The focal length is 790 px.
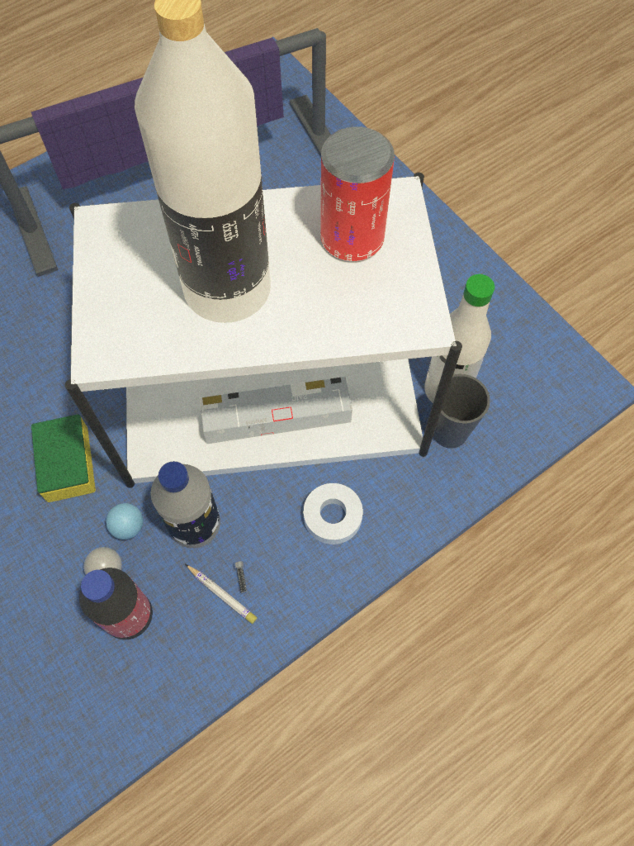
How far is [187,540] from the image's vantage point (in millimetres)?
916

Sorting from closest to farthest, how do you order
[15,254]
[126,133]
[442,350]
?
[442,350] < [126,133] < [15,254]

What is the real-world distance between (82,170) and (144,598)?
583 mm

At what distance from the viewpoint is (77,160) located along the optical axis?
3.438 feet

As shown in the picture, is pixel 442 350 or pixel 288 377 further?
pixel 288 377

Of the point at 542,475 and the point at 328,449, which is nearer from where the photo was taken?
the point at 328,449

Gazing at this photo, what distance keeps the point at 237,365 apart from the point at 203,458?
255 mm

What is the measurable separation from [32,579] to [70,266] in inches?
17.72

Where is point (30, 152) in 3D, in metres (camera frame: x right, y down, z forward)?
(-0.830, -0.784, 2.283)

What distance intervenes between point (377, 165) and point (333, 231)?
0.089 metres

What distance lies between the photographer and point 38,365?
1050mm

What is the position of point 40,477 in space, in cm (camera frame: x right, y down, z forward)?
(-33.1, 6.5, 94.1)

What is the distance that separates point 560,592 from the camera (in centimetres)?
173.8

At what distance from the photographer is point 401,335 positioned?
765 mm

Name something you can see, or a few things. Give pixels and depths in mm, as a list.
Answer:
- pencil [223, 595]: 911 mm
- bottle [205, 166]: 580 mm

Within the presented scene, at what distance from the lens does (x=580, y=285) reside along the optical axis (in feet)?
6.844

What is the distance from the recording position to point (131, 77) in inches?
94.98

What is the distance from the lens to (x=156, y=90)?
546 millimetres
